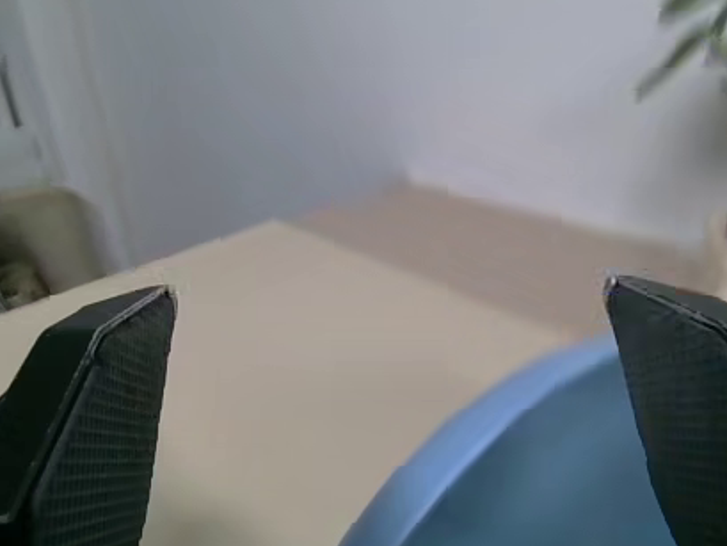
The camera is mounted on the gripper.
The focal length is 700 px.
**Question:** Would you say the point at column 77, row 402 lies more than 200 millimeters from where the camera is? Yes or no?
**Answer:** No

**Question:** is the point at column 61, row 486 further away than 100 millimeters from cam
Yes or no?
**Answer:** No

**Question:** From the camera's point of view, is the point at column 340, row 237 more than 500 millimeters away? Yes or no?
**Answer:** Yes

**Question:** am i right that the point at column 658, row 338 is further from camera than the point at column 710, row 240
Yes or no?
**Answer:** No

